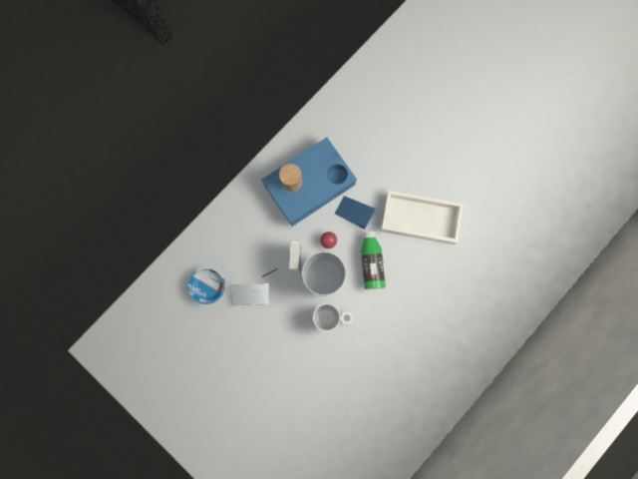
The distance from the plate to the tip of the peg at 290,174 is 5.8 centimeters.
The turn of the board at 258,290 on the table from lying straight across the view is 2 deg.
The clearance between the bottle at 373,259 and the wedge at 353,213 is 1.1 centimeters.
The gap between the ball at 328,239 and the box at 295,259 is 4.4 centimeters.
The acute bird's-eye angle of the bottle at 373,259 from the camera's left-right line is 85 deg.
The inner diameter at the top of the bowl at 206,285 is 7.5 centimeters.
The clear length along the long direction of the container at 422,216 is 15.7 centimeters.
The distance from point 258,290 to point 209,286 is 11.1 centimeters.
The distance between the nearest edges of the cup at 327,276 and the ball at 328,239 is 2.2 centimeters.
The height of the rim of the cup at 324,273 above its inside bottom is 10.8 centimeters.
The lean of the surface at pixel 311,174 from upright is 90 deg.
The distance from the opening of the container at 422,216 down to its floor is 3.2 centimeters.
